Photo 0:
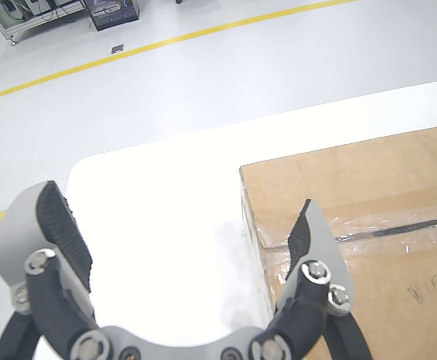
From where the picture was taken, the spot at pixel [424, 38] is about 170.0 cm away.
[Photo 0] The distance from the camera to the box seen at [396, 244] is 25.8 cm.
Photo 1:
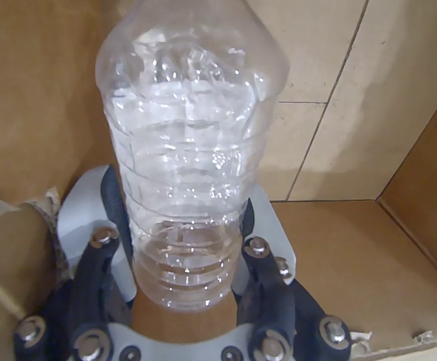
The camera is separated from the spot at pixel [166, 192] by 8.9 cm.
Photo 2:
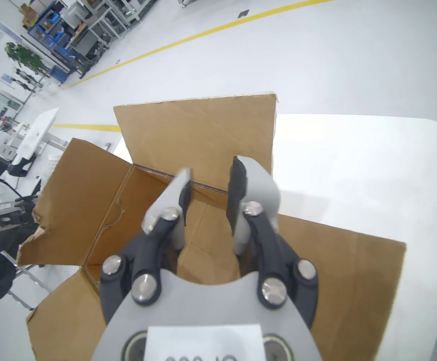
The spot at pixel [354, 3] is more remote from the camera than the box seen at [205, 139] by 92.8 cm.
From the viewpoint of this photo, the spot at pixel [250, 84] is 135.6 cm away.
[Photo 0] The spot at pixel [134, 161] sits 57.0 cm from the camera.
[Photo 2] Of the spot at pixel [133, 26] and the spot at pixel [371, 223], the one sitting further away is the spot at pixel [133, 26].
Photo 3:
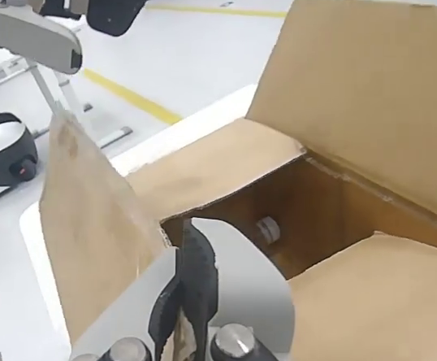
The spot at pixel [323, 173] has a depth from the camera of 34.8 cm.
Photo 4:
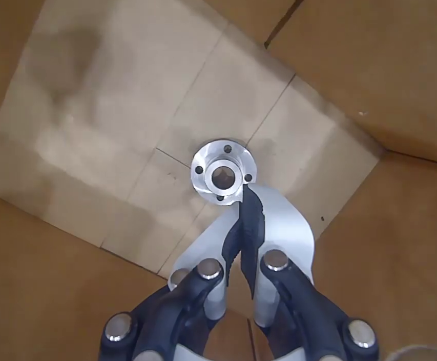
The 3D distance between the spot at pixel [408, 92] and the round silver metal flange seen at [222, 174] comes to 13.6 cm.
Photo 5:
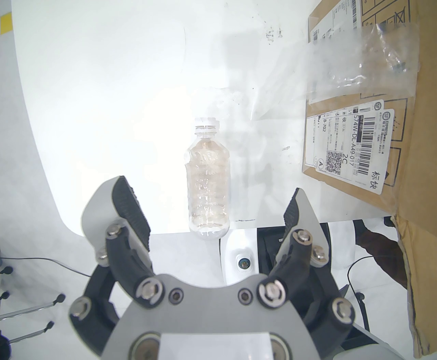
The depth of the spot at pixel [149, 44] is 22.5 cm.
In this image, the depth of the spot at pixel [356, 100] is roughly 15.5 cm.
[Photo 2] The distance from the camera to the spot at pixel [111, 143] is 203.9 cm.
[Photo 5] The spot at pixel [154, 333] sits 5.0 cm from the camera.
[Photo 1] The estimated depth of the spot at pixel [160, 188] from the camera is 8.8 cm.
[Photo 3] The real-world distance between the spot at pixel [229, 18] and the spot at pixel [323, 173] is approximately 363.4 cm.
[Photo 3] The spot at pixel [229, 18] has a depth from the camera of 370.4 cm.
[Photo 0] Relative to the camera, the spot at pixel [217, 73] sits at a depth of 172.1 cm.
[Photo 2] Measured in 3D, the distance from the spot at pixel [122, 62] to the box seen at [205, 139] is 399.1 cm.
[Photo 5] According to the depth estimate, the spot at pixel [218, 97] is 24.8 cm from the camera.
